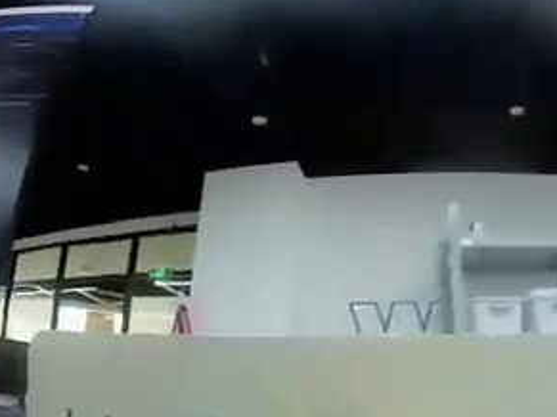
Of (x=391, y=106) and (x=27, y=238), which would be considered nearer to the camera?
(x=391, y=106)

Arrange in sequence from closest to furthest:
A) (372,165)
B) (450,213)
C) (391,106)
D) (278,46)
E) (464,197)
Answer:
(450,213) < (278,46) < (391,106) < (464,197) < (372,165)

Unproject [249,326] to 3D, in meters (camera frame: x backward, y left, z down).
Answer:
(-2.558, 0.196, 0.758)

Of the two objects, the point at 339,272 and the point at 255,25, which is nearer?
the point at 255,25

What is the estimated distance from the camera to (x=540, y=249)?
185.7 centimetres

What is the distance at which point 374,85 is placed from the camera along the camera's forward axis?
2.35 metres

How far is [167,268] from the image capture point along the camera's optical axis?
3688 millimetres

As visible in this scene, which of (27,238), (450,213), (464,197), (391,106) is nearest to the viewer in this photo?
(450,213)

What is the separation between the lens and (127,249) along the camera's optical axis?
3956mm

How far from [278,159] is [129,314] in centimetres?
204.9

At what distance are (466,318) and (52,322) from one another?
4.07 metres

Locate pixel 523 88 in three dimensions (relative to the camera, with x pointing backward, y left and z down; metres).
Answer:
(-2.093, -1.441, -0.816)

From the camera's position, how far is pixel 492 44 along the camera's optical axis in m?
1.90

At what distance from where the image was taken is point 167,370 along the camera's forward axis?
14.2cm

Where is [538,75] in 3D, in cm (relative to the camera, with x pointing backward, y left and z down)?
(-197.0, -147.9, -88.4)

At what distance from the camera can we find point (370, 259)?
104.21 inches

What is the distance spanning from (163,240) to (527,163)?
324.9 centimetres

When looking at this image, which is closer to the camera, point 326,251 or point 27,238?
point 326,251

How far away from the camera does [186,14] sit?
80.23 inches

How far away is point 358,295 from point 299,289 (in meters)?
0.40

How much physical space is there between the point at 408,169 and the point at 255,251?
1275mm

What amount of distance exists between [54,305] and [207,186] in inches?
94.71

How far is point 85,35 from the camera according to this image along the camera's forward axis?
429 mm
